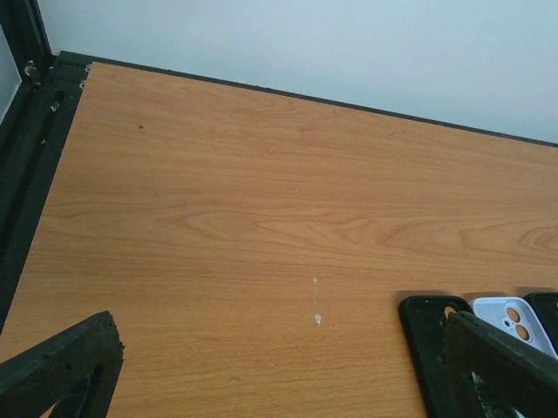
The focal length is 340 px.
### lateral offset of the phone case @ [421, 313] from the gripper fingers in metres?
Right by 0.130 metres

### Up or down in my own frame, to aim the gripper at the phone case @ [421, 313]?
Down

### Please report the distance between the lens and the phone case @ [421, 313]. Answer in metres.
0.312 metres

